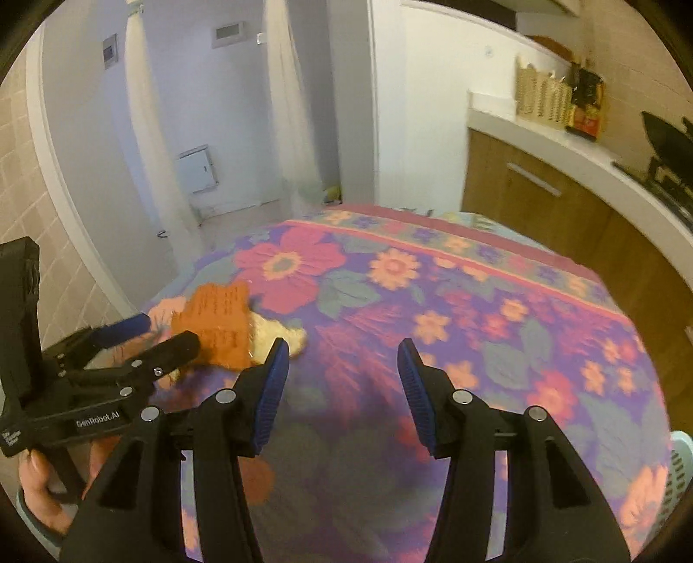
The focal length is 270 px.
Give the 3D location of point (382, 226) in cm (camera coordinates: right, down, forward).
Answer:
(4.4, -6.6, 31.4)

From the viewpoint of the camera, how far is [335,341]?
205 millimetres

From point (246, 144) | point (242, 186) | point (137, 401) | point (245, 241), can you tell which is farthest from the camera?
point (242, 186)

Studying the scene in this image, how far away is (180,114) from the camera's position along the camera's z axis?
1.32 meters

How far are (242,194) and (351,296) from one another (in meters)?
1.98

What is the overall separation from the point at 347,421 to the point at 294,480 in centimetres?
5.3

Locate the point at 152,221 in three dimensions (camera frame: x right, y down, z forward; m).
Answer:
(-0.720, -0.224, 0.790)

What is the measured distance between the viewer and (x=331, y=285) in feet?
0.82

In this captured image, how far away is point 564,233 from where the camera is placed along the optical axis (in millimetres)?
367

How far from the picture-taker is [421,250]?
274 mm

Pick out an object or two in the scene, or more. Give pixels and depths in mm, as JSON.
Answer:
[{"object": "floral cloth", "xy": [476, 311], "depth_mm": 209}]

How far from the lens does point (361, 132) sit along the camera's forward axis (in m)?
0.56

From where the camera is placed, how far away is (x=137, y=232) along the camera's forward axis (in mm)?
690

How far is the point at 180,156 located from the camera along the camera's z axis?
1523 mm

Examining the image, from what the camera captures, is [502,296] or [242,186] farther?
[242,186]

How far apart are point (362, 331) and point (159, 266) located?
36.96 inches

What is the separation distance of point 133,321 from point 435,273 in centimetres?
28.6

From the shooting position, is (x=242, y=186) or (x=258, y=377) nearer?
(x=258, y=377)
